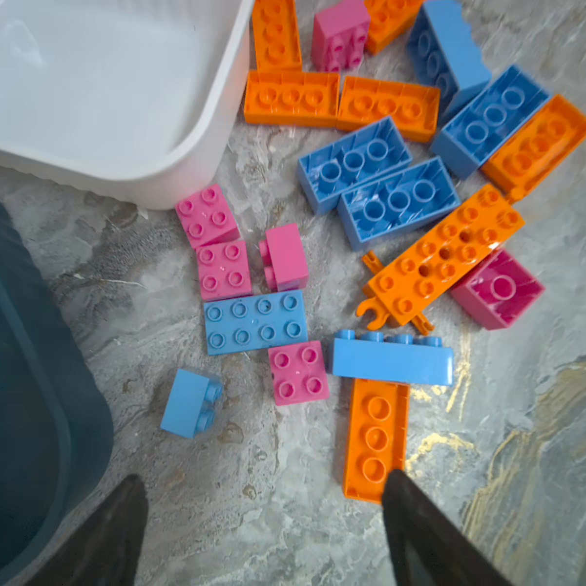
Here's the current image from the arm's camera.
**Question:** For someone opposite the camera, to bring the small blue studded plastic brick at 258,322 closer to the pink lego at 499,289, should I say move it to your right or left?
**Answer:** left

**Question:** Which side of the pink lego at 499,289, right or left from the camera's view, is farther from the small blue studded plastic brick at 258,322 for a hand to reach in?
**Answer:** right

